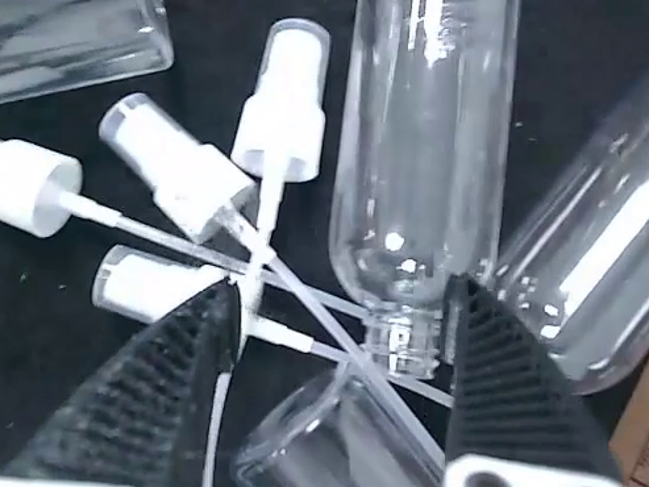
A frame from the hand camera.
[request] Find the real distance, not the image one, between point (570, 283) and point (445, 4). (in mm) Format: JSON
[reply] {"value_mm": 83}
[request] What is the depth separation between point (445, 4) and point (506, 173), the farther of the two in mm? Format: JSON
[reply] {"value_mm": 38}
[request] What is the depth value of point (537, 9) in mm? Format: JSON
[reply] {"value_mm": 194}
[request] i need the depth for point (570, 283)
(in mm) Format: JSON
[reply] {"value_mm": 169}
